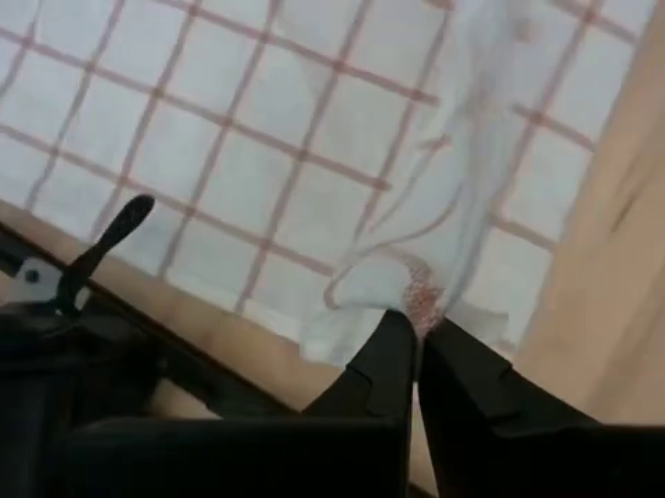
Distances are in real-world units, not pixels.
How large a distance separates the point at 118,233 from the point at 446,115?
234mm

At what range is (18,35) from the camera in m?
0.333

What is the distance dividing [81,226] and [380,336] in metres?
0.296

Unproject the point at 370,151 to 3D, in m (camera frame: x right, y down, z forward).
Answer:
(0.026, -0.064, 0.296)

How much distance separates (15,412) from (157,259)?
6.29 inches

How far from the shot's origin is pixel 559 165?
0.927 ft

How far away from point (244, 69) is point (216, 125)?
0.043 meters

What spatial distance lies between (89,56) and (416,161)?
0.798 ft

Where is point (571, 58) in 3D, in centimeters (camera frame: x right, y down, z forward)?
(15.8, -12.6, 28.6)

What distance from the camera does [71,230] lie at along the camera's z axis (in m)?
0.318

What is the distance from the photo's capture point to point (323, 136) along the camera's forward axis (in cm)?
30.2

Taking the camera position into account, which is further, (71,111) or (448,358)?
(71,111)

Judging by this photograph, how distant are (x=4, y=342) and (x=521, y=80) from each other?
31.2 cm

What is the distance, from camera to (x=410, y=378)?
0.230 ft

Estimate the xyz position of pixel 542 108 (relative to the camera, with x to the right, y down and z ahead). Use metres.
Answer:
(0.138, -0.092, 0.286)

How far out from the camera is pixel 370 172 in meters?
0.297

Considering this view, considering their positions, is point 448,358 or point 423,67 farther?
point 423,67

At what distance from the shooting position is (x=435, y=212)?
288 mm

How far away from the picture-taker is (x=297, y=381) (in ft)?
0.961

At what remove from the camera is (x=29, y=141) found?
326mm

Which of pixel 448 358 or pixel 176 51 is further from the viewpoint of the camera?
pixel 176 51
